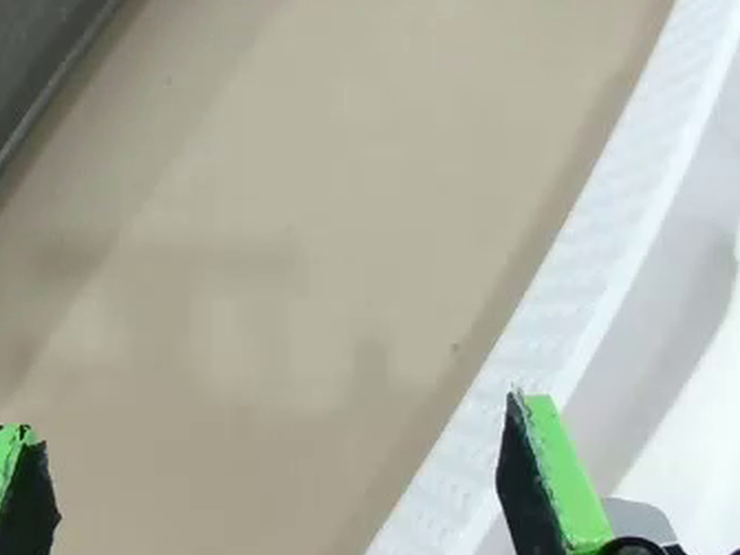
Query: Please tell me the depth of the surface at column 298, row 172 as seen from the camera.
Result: ~24.9 centimetres
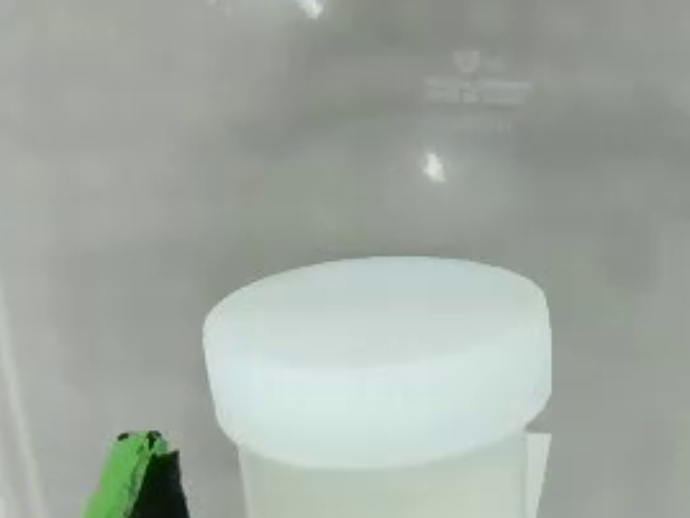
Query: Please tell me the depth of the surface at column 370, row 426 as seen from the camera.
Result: ~12.2 centimetres
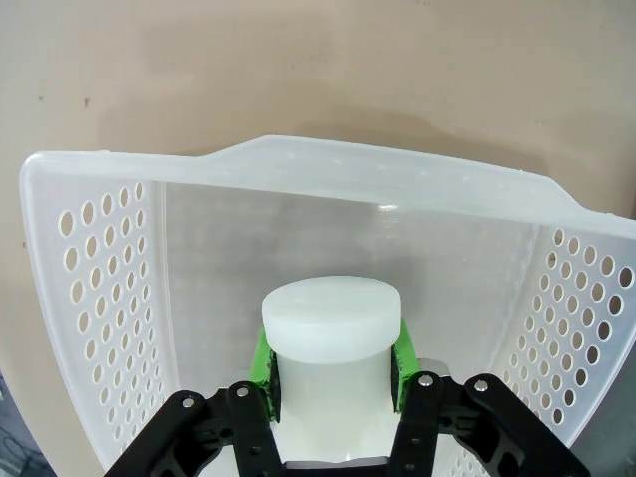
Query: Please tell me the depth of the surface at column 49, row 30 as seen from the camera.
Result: ~11.9 centimetres
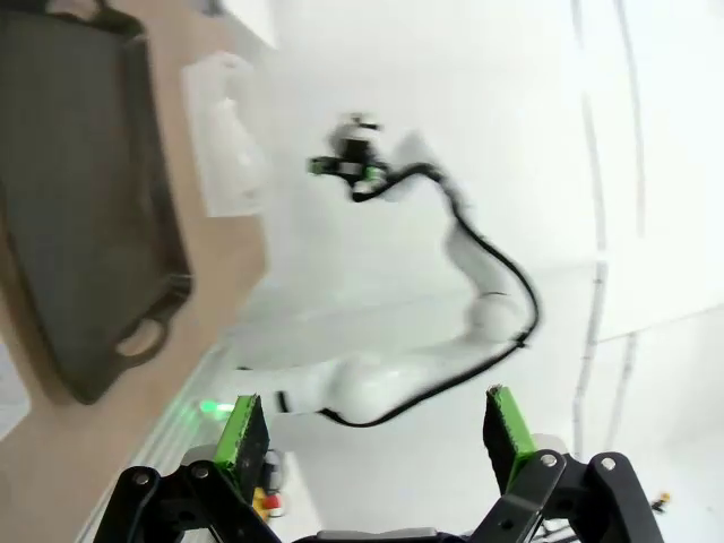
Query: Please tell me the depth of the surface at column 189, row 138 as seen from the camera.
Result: ~60.8 centimetres
